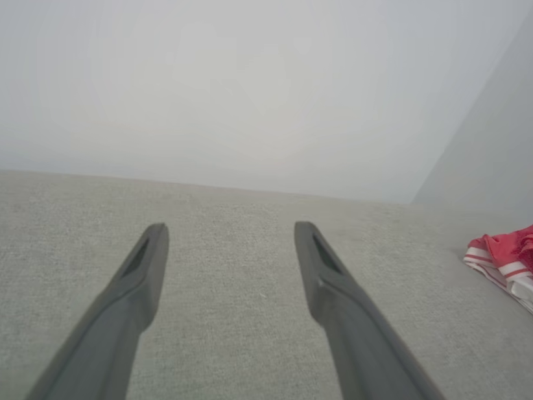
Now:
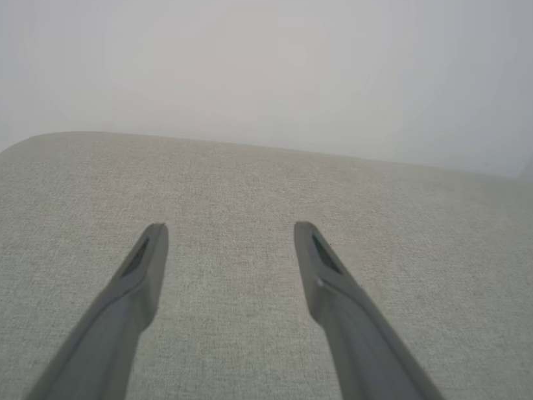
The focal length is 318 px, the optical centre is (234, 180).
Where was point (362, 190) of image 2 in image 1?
[249, 259]
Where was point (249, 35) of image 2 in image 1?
[118, 31]
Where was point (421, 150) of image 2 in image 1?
[326, 172]
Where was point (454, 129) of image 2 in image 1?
[358, 151]
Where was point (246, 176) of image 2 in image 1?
[77, 248]
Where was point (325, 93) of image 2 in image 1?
[219, 108]
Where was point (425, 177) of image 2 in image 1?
[329, 227]
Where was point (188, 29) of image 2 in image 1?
[27, 16]
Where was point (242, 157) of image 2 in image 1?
[83, 211]
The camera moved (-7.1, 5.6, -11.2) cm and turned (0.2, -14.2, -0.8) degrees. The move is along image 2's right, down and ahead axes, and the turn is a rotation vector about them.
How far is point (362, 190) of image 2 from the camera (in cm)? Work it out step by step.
Same point in image 1: (249, 259)
Lens distortion: small
With the camera's turn undone = (249, 259) rotated by (-0.2, 14.2, 0.8) degrees = (329, 264)
Parallax in y = 264 - 190 = 74 px
Pixels from centre = 264 - 180 = 84 px
Depth = (focal length * move down - pixels from centre * move ahead) / parallax = (318 * 5.6 - 84 * (-11.2)) / 74 = (1780.8 - (-940.8)) / 74 = 2721.6 / 74 = 36.8 cm
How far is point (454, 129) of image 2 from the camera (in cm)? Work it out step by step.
Same point in image 1: (358, 151)
Lens distortion: small
With the camera's turn undone = (358, 151) rotated by (-0.2, 14.2, 0.8) degrees = (461, 151)
Parallax in y = 151 - 129 = 22 px
Pixels from centre = 151 - 180 = -29 px
Depth = (focal length * move down - pixels from centre * move ahead) / parallax = (318 * 5.6 - (-29) * (-11.2)) / 22 = (1780.8 - 324.8) / 22 = 1456 / 22 = 66.2 cm
